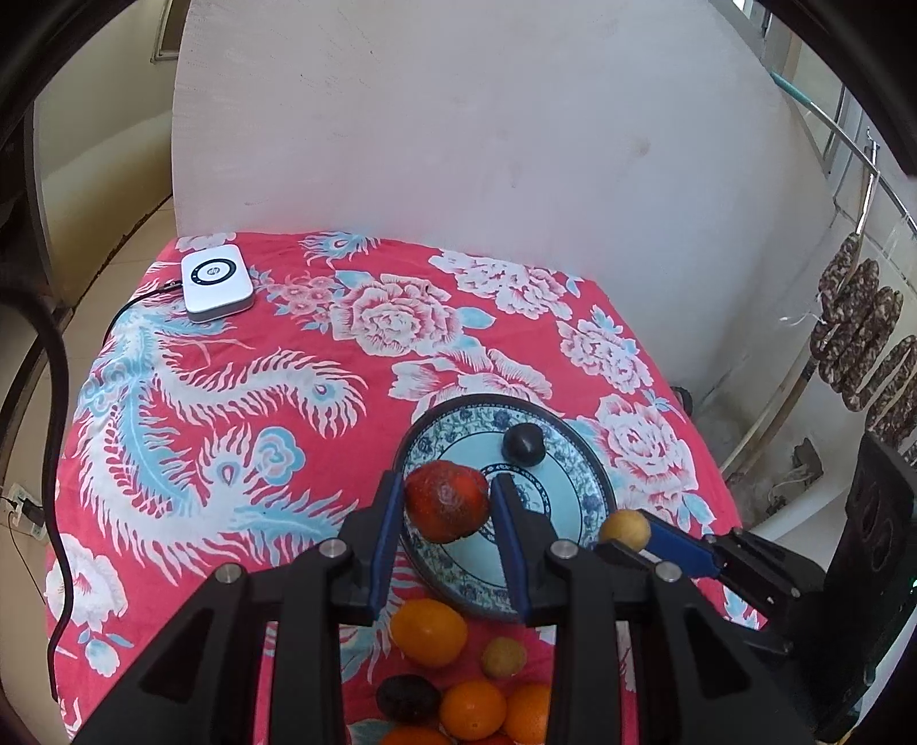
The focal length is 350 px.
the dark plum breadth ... 27 mm
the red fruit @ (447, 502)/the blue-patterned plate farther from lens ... the blue-patterned plate
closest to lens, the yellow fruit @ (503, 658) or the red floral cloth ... the yellow fruit
